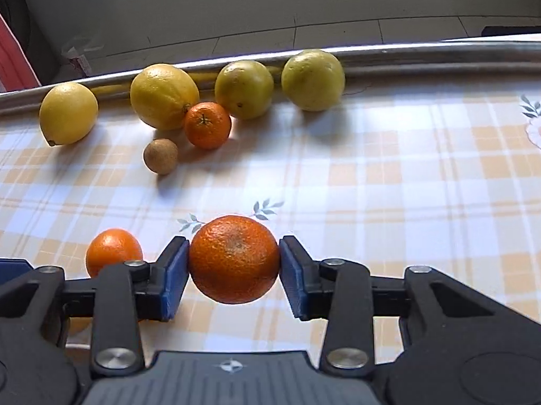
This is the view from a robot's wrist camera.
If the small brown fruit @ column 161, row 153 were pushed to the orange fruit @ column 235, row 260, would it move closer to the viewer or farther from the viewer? closer
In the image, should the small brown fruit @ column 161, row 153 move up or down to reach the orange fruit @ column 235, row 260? down
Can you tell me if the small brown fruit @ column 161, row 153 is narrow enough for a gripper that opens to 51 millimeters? yes
